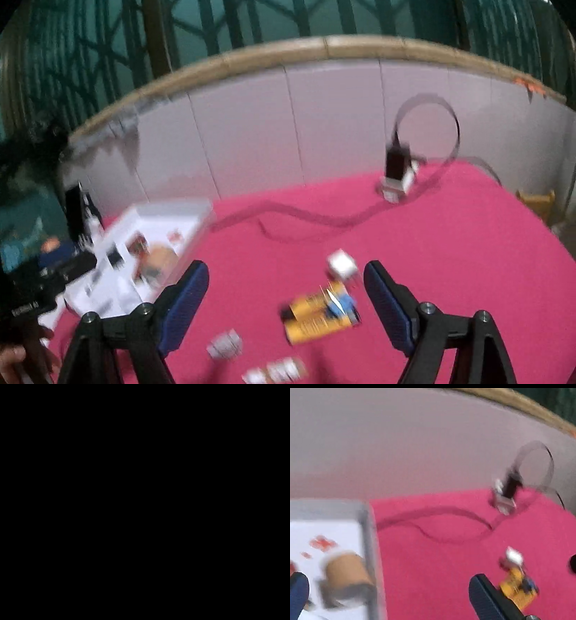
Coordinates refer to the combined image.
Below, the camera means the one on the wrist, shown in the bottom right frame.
Give the depth of the white wall seen at (373, 439) relative to the camera. Give it in centimetres. Format: JSON
Answer: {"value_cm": 38.4}
Give the depth of the white tray seen at (372, 536) relative to the camera. Give it in centimetres. Format: JSON
Answer: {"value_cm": 28.3}
Give the depth of point (535, 480) relative to the camera. Give it in centimetres. Format: JSON
Answer: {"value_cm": 75.5}
Give the depth of the brown tape roll seen at (346, 578) relative to the camera. Give it in centimetres. Format: JSON
Answer: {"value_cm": 19.8}
Give the depth of point (365, 610) relative to the camera. Give it in centimetres. Format: JSON
Answer: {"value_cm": 22.0}
Give the depth of point (362, 595) relative to the camera. Give it in centimetres. Format: JSON
Answer: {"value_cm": 21.8}
Compute the norm of the vector from point (365, 610) to the white wall seen at (373, 439). Give it in centimetres. Format: JSON
Answer: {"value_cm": 30.2}
